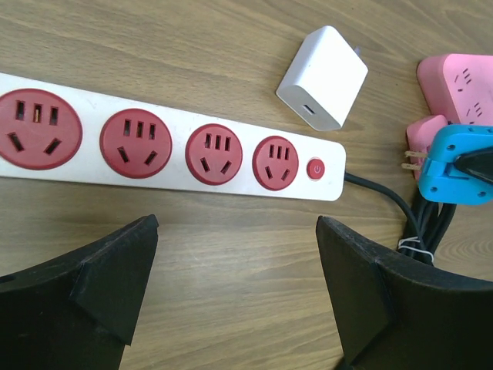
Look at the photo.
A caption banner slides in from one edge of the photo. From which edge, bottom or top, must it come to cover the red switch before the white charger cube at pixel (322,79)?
Bottom
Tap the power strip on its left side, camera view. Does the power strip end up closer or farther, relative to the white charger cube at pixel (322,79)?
Closer
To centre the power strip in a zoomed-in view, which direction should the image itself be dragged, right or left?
Right
